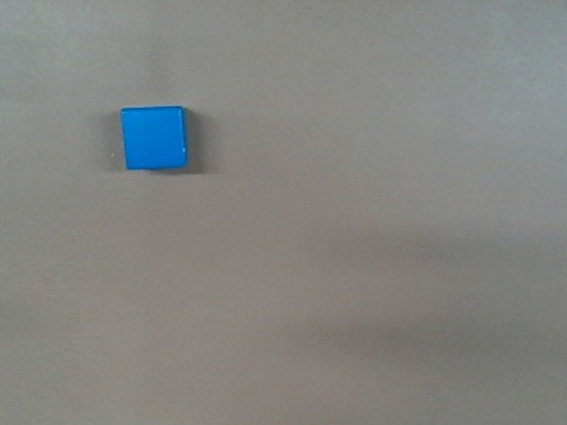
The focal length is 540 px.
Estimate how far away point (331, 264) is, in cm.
53.6
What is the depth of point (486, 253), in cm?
53.8
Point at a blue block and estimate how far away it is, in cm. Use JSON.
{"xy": [154, 132], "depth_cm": 44.3}
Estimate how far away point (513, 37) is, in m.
0.47
